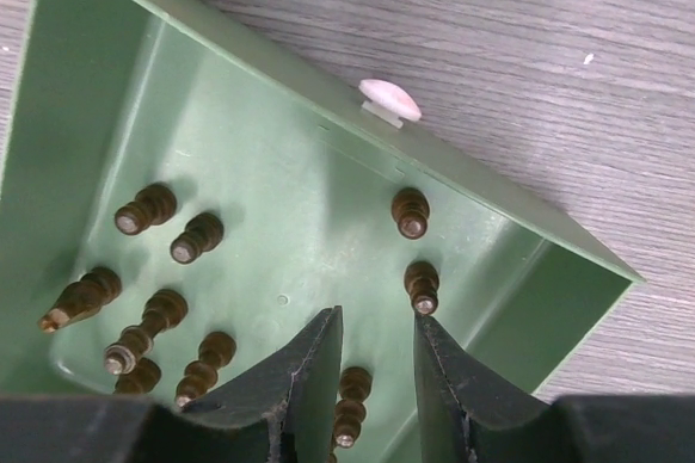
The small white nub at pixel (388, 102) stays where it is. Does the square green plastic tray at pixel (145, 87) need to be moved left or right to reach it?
Right.
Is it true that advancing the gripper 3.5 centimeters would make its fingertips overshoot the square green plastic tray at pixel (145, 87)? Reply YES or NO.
NO.
